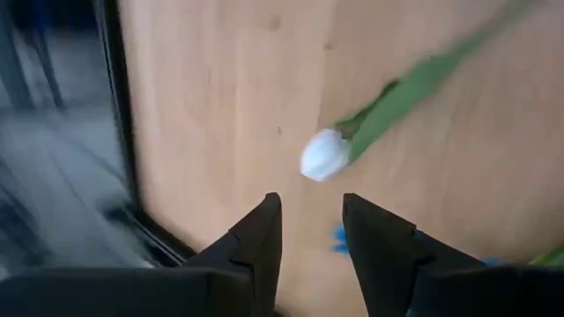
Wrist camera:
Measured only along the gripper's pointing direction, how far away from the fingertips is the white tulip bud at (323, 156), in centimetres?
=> Roughly 13.0 cm.
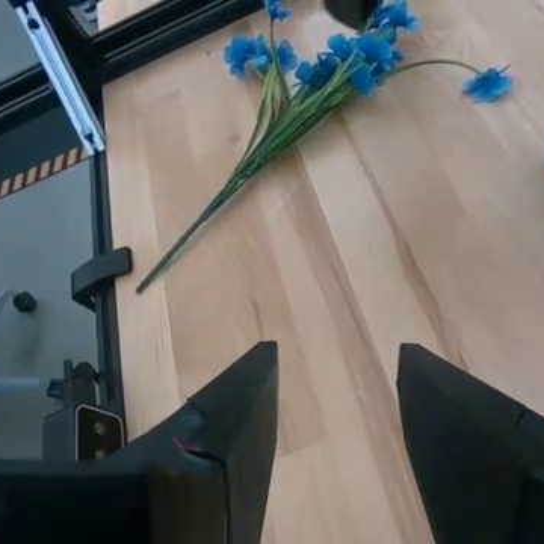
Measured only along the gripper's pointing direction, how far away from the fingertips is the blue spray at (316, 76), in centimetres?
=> Roughly 35.3 cm.
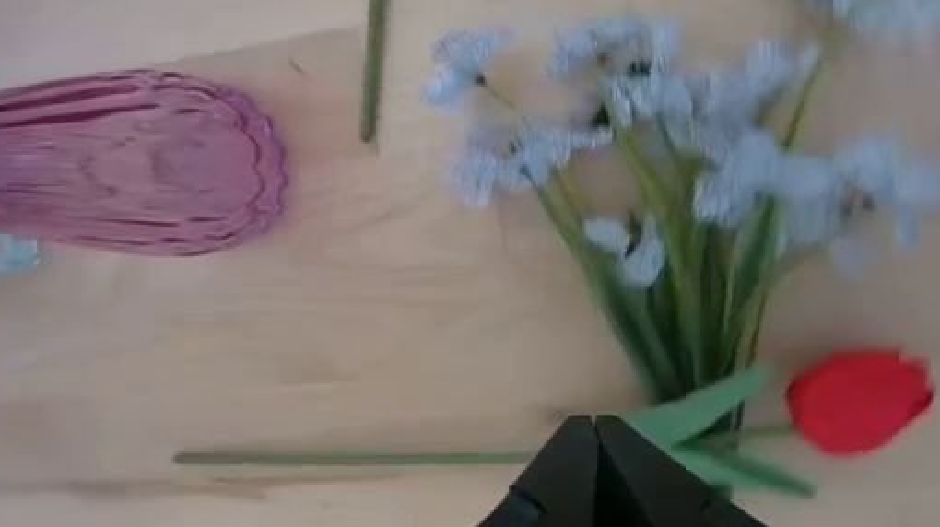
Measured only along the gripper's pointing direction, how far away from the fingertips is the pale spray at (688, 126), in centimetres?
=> Roughly 12.9 cm.
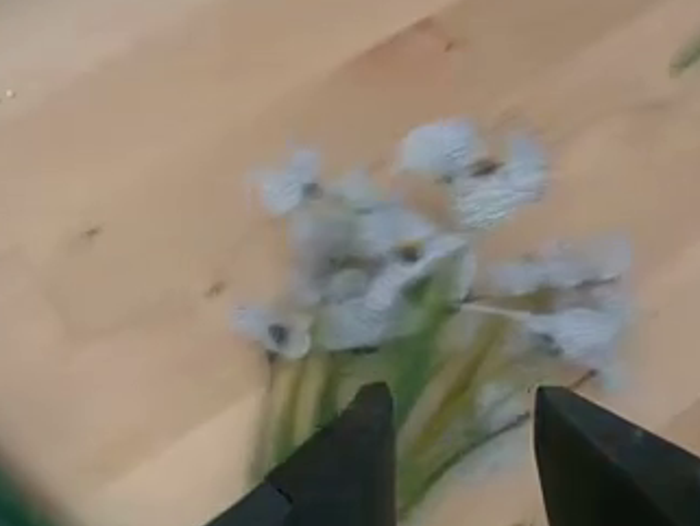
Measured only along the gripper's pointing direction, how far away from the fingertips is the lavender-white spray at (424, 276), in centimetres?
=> Roughly 16.9 cm.
